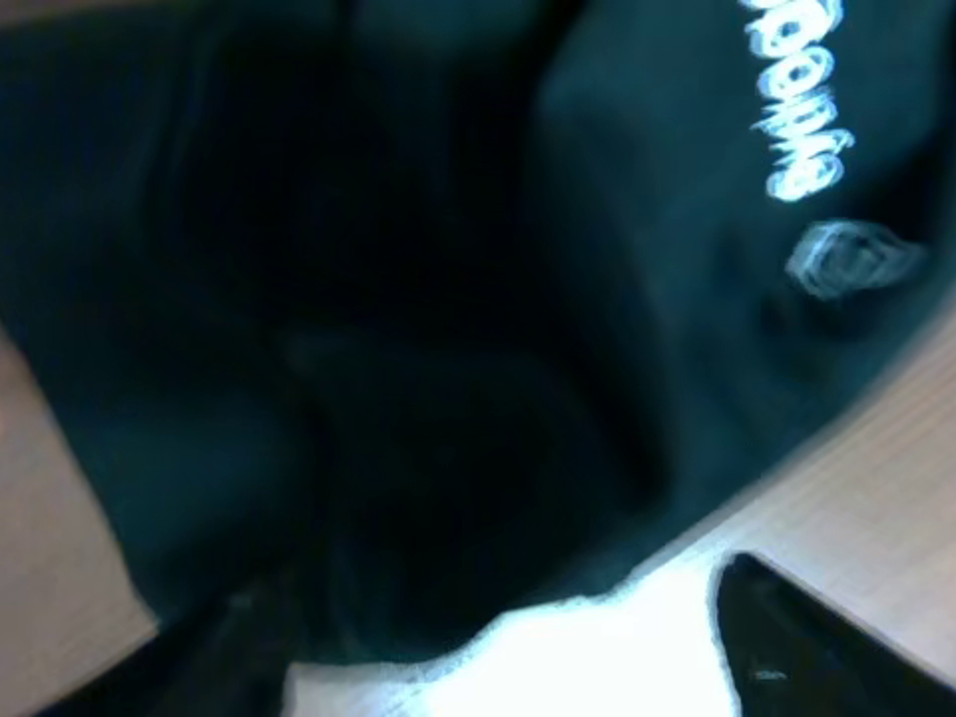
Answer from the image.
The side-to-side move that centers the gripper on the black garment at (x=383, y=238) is 2.9 centimetres to the left.
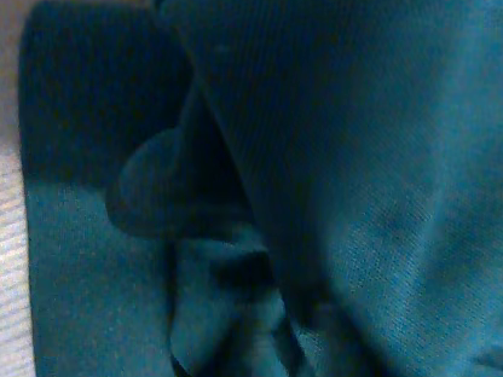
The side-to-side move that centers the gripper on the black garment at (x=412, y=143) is 4.0 centimetres to the right.
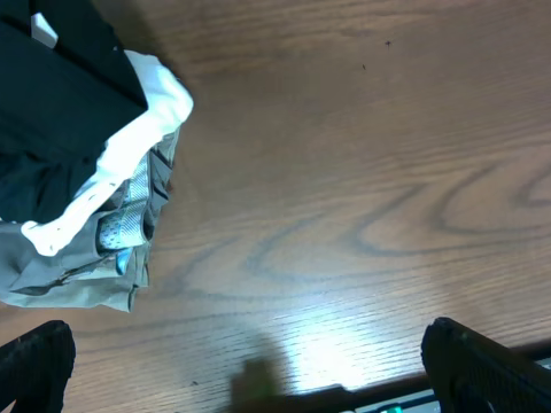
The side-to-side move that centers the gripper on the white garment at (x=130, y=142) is 11.2 centimetres to the left.
